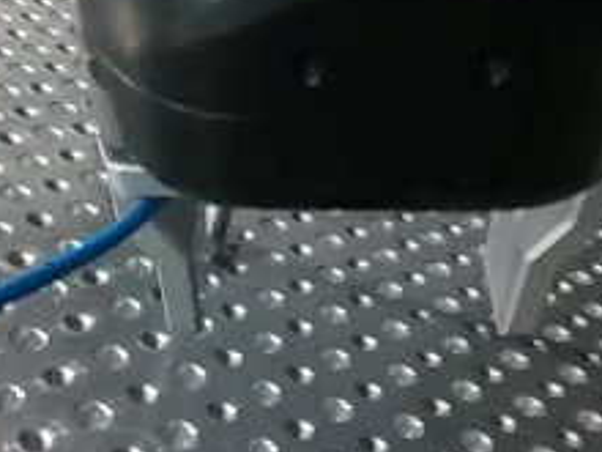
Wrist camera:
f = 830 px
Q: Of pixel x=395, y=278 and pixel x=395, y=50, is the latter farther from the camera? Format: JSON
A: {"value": false}
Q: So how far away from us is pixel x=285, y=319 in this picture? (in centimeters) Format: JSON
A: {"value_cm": 24.1}
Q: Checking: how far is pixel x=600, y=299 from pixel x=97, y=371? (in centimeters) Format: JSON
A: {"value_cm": 19.2}
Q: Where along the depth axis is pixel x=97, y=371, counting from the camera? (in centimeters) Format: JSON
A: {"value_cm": 20.1}
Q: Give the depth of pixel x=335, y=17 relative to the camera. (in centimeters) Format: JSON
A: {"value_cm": 8.0}
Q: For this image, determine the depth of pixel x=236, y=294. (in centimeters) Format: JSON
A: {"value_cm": 24.3}
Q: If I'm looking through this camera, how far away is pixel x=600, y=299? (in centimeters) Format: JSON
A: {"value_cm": 30.7}
